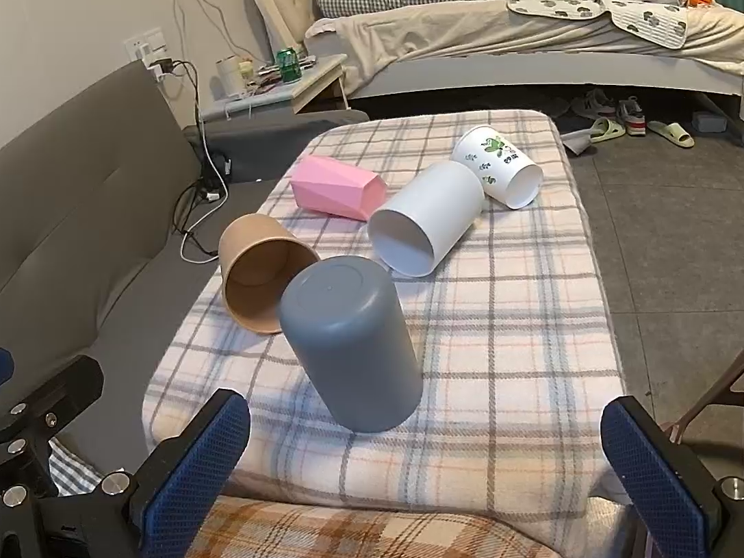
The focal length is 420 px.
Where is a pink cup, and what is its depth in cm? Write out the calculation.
Pixel: (335, 186)
Endpoints: (332, 215), (342, 162)
Size in the image = sqrt((342 - 332)^2 + (215 - 162)^2) = 54 px
True size ≈ 5.9 cm
Distance from the camera = focal length * true size / size in the image = 420 * 5.9 / 54 = 45.9 cm
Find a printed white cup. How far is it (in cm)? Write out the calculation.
Pixel: (499, 166)
Endpoints: (463, 135), (534, 200)
Size in the image = sqrt((534 - 463)^2 + (200 - 135)^2) = 96 px
True size ≈ 10.2 cm
Distance from the camera = focal length * true size / size in the image = 420 * 10.2 / 96 = 44.6 cm
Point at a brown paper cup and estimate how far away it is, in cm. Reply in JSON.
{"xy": [261, 272], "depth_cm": 40.2}
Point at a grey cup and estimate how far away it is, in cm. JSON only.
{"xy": [350, 344], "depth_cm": 21.2}
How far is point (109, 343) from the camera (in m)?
0.67
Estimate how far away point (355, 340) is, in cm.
21.3
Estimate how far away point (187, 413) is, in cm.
29.1
